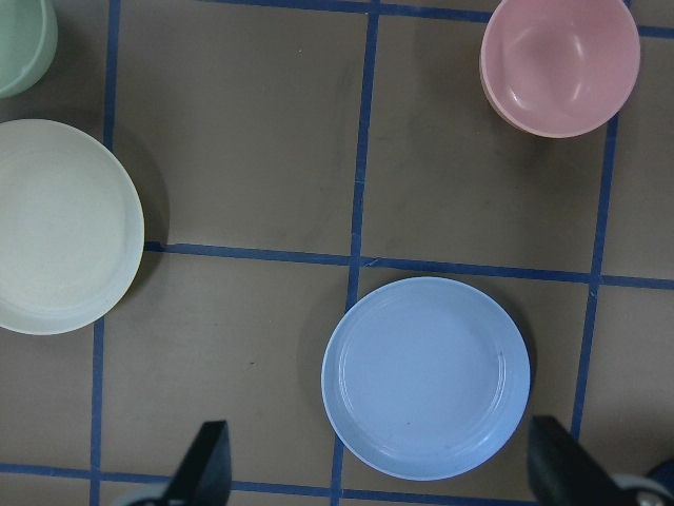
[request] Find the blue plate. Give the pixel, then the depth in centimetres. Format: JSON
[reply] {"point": [424, 377], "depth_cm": 49.4}
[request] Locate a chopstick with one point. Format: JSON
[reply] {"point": null}
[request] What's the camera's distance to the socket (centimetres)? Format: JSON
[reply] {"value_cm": null}
